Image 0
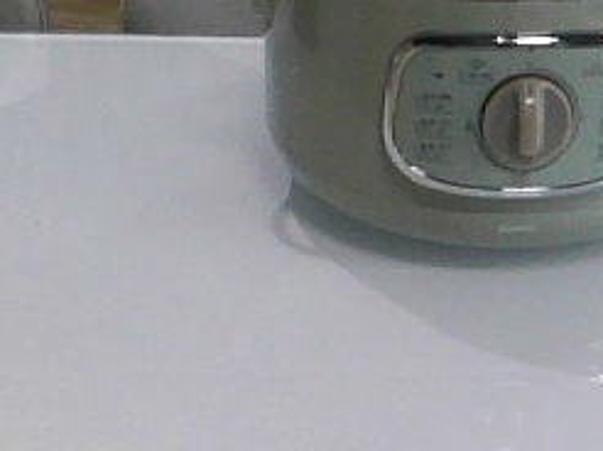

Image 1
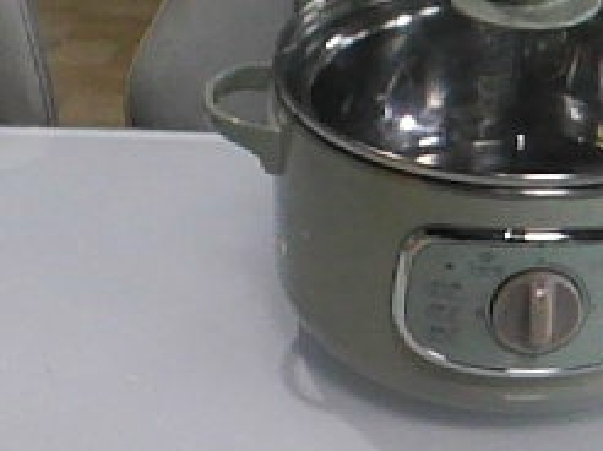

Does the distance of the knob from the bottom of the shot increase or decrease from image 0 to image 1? Decrease
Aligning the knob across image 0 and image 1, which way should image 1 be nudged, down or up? Up
